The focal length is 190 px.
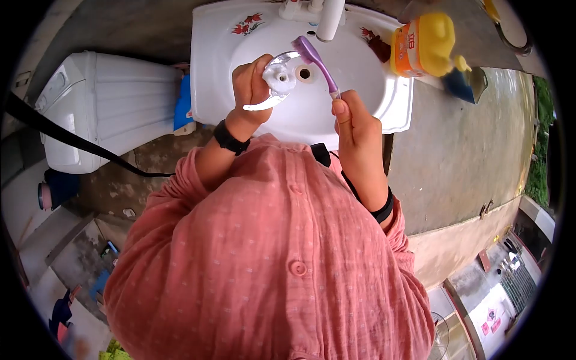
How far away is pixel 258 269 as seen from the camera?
0.485ft

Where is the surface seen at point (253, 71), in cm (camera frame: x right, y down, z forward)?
(-2.9, -10.5, 17.8)

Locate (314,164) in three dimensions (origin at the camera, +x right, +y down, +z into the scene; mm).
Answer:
(47, -5, 255)

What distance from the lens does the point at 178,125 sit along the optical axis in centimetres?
83.8

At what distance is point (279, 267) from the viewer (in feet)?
0.499

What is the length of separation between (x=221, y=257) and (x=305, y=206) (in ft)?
0.339

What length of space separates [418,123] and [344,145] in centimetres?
127.8

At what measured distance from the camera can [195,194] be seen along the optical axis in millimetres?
262

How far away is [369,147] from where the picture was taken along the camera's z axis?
0.183 meters

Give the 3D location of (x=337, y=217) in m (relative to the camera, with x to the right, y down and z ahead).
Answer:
(0.064, 0.055, 0.194)

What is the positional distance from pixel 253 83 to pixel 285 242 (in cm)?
16.8

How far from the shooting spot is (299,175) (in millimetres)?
245

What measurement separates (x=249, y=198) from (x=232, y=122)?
0.118 metres

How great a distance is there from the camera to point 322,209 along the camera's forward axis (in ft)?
0.662

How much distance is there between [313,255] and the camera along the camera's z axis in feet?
0.529

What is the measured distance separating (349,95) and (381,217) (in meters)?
0.168

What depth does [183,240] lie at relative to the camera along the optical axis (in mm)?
156
